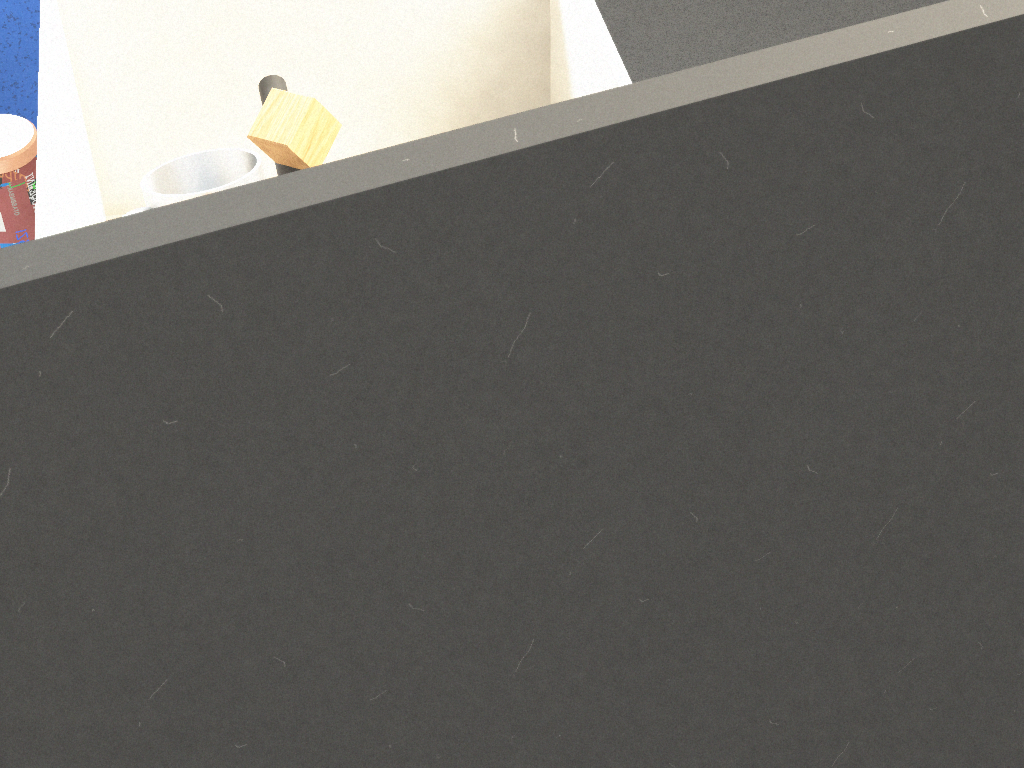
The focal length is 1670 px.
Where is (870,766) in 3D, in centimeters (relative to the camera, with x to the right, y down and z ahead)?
(20.5, 21.9, 95.2)

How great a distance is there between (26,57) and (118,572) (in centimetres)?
114.7

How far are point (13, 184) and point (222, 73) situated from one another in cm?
19.1

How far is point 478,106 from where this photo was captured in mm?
1399

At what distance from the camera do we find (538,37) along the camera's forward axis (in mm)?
1365

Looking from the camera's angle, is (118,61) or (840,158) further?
(118,61)

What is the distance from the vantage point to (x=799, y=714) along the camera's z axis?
34.67 inches

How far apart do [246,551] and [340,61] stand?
78.7 centimetres

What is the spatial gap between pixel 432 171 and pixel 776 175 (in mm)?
141

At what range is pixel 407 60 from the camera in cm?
135.6

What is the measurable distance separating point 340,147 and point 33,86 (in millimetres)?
431

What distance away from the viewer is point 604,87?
118.7 centimetres

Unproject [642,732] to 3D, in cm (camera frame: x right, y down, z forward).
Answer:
(6.5, 17.3, 82.7)

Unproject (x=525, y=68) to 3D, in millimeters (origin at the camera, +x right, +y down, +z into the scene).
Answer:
(11, -262, 1383)

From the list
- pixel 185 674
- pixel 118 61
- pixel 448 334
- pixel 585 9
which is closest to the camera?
pixel 448 334

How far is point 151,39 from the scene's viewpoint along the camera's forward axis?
1.299 m

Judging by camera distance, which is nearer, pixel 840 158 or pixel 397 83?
pixel 840 158

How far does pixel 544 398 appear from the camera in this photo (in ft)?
2.108

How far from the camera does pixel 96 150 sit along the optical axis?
53.38 inches

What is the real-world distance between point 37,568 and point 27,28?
3.757 ft

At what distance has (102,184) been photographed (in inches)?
54.27

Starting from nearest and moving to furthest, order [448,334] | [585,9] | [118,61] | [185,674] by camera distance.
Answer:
[448,334] → [185,674] → [585,9] → [118,61]

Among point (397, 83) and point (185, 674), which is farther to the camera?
point (397, 83)
